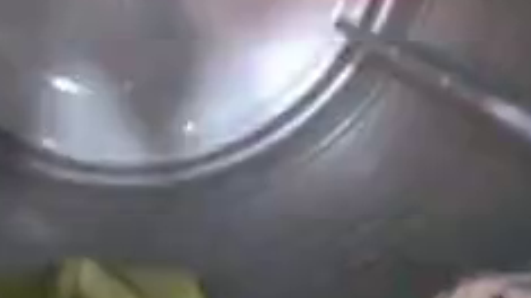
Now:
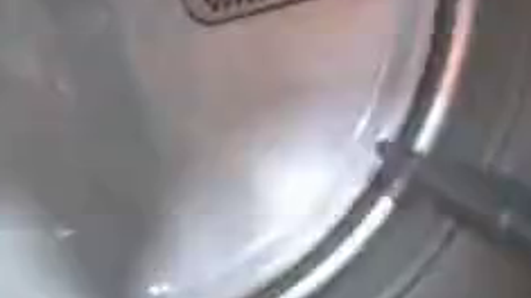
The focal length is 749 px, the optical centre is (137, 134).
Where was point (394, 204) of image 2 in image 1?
[355, 69]
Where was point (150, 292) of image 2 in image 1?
[183, 131]
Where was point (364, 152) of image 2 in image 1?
[336, 33]
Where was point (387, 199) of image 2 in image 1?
[351, 66]
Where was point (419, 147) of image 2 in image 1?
[374, 30]
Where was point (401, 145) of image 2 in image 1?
[362, 29]
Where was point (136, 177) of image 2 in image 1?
[175, 49]
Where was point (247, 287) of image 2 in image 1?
[250, 129]
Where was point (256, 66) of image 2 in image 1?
out of view
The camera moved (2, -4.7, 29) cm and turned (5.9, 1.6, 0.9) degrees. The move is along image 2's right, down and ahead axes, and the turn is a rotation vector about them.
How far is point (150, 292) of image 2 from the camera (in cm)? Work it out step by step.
In image 1: (183, 131)
Lens distortion: small
Without the rotation = (183, 131) rotated by (-5.9, -1.6, -0.9) degrees = (163, 208)
Shift in y = 208 - 292 = -84 px
Pixels from centre = 208 - 134 = 74 px
Depth = (focal length × move down - pixels from centre × move ahead) / shift = (749 × (-4.7) - 74 × 29) / (-84) = (-3520.3 - 2146) / (-84) = -5666.3 / (-84) = 67.5 cm
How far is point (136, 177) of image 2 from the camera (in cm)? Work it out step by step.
In image 1: (175, 49)
Lens distortion: small
Without the rotation = (175, 49) rotated by (-5.9, -1.6, -0.9) degrees = (153, 126)
Shift in y = 126 - 177 = -51 px
Pixels from centre = 126 - 134 = -8 px
Depth = (focal length × move down - pixels from centre × move ahead) / shift = (749 × (-4.7) - (-8) × 29) / (-51) = (-3520.3 - (-232)) / (-51) = -3288.3 / (-51) = 64.5 cm
